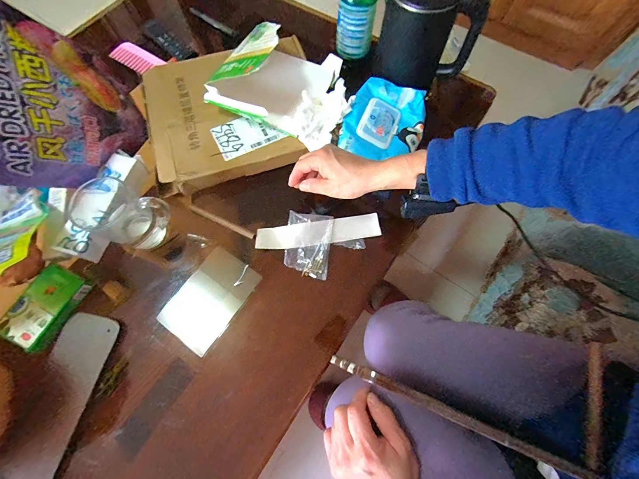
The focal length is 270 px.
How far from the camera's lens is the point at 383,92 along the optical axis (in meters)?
0.500

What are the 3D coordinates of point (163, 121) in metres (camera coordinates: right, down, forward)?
(-0.285, -0.216, 0.496)

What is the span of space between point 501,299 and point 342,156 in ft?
1.623

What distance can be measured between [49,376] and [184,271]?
0.292 metres

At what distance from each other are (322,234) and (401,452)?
0.296 metres

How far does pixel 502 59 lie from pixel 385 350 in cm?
178.9

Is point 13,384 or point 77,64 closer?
point 13,384

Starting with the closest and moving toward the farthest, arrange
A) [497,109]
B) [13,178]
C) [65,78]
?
[13,178], [65,78], [497,109]

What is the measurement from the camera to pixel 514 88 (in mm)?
1588

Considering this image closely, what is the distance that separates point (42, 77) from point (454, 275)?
41.57 inches

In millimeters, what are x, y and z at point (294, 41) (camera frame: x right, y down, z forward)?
(-52, -412, 564)

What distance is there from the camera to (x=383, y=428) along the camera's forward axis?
307mm

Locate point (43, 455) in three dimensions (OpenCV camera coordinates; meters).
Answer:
(-0.381, 0.299, 0.374)

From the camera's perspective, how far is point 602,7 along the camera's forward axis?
1.030 metres

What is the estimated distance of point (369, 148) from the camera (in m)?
0.455

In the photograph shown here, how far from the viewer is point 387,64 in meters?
0.572

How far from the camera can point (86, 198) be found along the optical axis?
1.458 feet

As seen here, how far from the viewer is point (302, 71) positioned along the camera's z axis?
0.549m

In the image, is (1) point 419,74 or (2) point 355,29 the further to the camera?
(1) point 419,74

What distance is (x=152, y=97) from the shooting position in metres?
0.516

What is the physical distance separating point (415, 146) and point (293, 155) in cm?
21.4

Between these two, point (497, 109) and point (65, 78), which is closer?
point (65, 78)

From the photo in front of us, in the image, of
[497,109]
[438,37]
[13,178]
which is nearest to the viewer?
[13,178]
